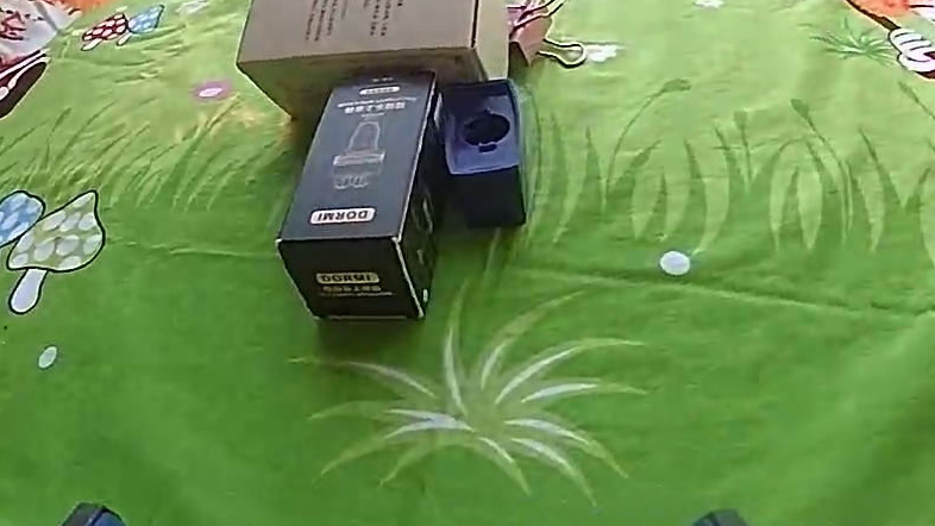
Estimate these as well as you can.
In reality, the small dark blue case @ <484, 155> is 0.026 metres wide.
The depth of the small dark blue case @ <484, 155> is 0.240 metres.
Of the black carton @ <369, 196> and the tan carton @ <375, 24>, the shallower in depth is the black carton.
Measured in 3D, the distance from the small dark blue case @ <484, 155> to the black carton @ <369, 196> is 0.047 metres.
